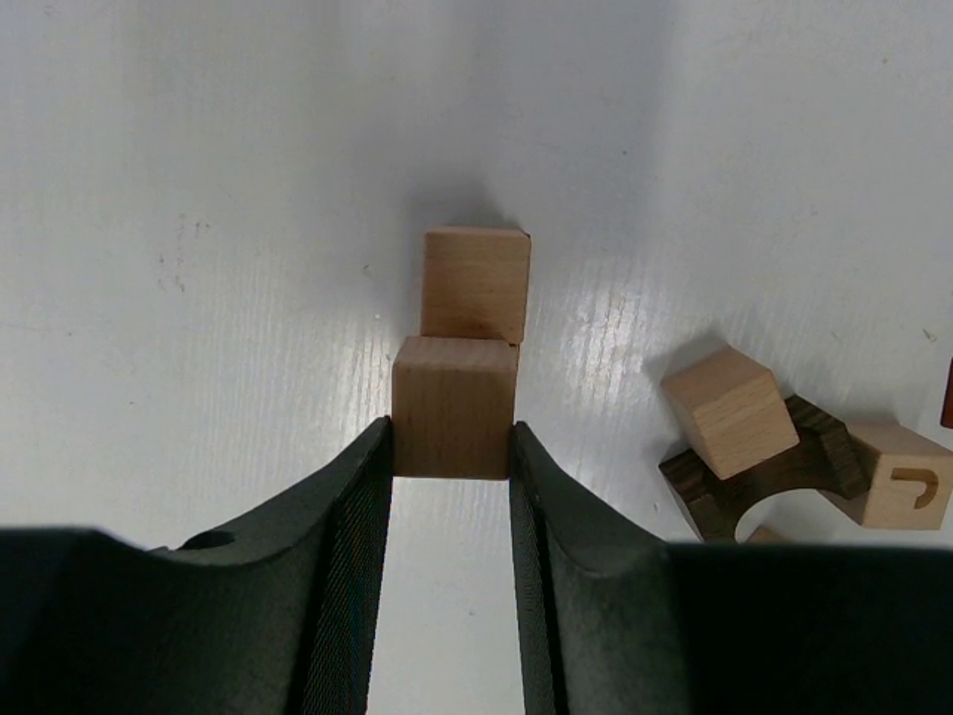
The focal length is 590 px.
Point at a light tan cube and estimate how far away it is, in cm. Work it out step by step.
Position in the image: (725, 401)
Endpoints: (706, 359), (757, 463)
Size in pixels = sqrt((757 - 706)^2 + (463 - 359)^2) = 116 px
True size ≈ 4.0 cm
Depth = focal length * true size / size in pixels = 590 * 4.0 / 116 = 20.3 cm
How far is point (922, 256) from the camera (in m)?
0.208
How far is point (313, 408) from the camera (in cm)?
21.8
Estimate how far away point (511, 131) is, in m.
0.193
